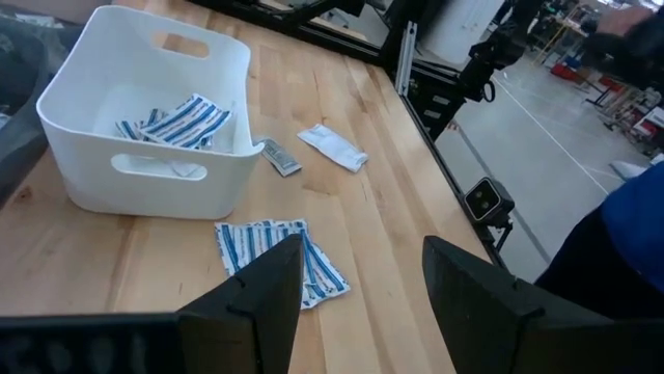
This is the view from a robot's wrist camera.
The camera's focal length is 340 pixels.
- Which horizontal and vertical shift centers the end effector on the blue-striped packet at x=192, y=123?
- 6.1 inches left; 0.2 inches up.
- Measured only along the gripper's pointing direction, how far away from the fingertips is the small striped packet at x=245, y=240?
- Roughly 6.1 inches.
- Along the gripper's forward direction, how far do the fingertips have left to the blue-striped packet at x=192, y=123?
- Roughly 9.6 inches.
- Relative to my fingertips, how far to the side is the small striped packet at x=245, y=240?
- 3.4 inches left.
